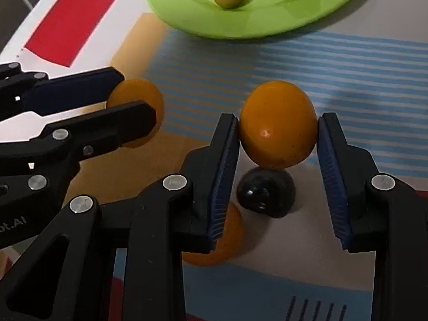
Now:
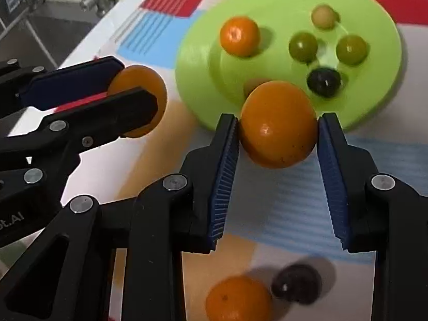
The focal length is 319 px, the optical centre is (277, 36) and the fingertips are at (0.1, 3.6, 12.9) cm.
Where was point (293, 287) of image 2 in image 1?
[260, 191]
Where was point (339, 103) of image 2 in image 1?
out of view
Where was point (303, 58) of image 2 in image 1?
out of view
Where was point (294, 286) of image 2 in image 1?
[261, 190]
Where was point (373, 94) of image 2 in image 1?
out of view
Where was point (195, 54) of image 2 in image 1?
out of view
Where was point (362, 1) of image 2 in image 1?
out of view
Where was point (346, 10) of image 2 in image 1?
out of view
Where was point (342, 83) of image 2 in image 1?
out of view
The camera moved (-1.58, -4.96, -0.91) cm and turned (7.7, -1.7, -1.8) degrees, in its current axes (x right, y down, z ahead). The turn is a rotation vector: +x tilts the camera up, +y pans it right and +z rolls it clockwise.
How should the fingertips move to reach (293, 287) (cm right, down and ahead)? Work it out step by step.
Match in image 1: (260, 191)
Lens distortion: too large to triangulate
Depth by eye: about 14.2 cm
Right of the camera: about 0.9 cm
Down from the camera: about 14.5 cm
From the fingertips = (right, down, depth) - fingertips = (0.9, 14.5, 14.2) - (0.1, 3.6, 12.9) = (0.8, 10.9, 1.3) cm
Would closing now pinch that exact spot? no
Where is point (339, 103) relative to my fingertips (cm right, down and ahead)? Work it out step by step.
Match in image 1: out of view, so can't triangulate
Depth by eye: about 25.1 cm
Right of the camera: about 5.0 cm
Down from the camera: about 5.4 cm
From the fingertips = (right, down, depth) - fingertips = (5.0, 5.4, 25.1) - (0.1, 3.6, 12.9) = (4.9, 1.8, 12.2) cm
Would closing now pinch that exact spot? no
